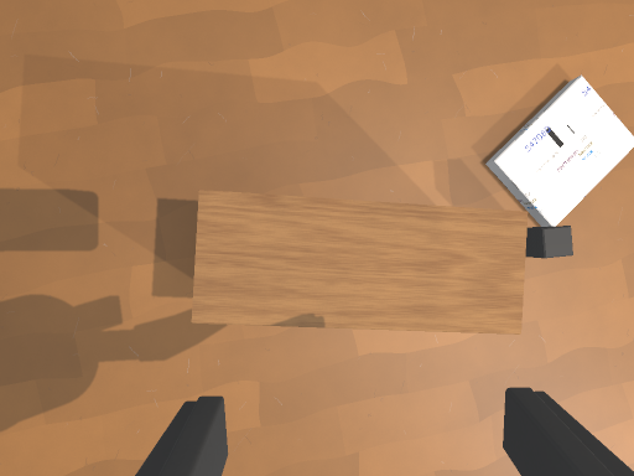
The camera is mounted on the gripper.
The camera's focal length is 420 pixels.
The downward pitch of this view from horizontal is 84 degrees.
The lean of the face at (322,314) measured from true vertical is 90 degrees.
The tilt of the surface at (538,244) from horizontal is 88 degrees.
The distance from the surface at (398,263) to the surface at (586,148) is 0.205 metres.
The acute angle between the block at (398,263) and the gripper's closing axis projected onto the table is 5 degrees.
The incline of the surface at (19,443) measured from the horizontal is 0 degrees.
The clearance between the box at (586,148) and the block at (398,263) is 0.049 metres.
